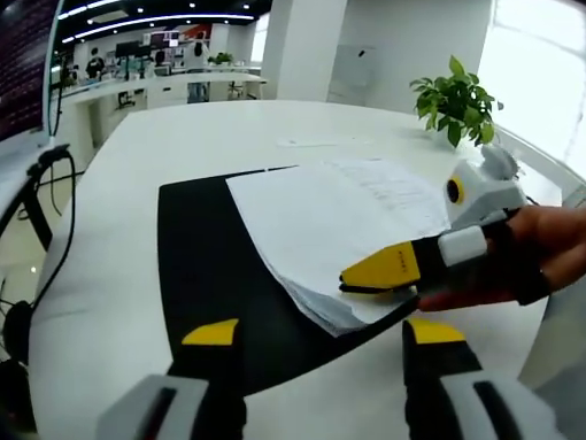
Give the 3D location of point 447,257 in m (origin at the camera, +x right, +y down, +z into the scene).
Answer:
(0.102, 0.026, 0.136)

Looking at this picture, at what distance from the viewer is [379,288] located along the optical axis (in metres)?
0.16

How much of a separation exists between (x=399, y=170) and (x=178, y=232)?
435mm

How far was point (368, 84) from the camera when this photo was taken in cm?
284.6

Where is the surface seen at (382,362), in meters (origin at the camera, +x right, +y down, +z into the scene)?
(0.070, 0.120, 0.166)

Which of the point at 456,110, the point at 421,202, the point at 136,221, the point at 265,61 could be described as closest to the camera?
the point at 136,221

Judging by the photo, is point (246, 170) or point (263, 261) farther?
point (246, 170)

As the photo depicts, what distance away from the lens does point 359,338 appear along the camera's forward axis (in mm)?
185

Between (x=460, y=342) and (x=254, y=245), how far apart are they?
22.5 centimetres

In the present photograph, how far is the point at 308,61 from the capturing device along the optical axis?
246.0cm

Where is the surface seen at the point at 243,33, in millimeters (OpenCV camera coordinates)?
(-1779, -5763, 5838)

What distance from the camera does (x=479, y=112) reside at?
0.67 m

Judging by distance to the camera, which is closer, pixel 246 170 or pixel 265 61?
pixel 246 170

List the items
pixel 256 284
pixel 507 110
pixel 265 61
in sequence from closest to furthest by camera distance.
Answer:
pixel 256 284, pixel 507 110, pixel 265 61

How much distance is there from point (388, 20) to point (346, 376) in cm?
366.1

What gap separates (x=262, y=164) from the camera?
0.44 meters

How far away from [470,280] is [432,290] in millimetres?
32

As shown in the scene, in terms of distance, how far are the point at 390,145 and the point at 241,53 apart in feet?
25.14

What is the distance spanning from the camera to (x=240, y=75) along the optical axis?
2.46 m

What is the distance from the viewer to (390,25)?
2.23 m

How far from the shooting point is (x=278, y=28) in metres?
2.22

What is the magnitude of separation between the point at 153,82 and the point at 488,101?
262.7 centimetres

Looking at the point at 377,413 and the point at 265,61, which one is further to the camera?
the point at 265,61
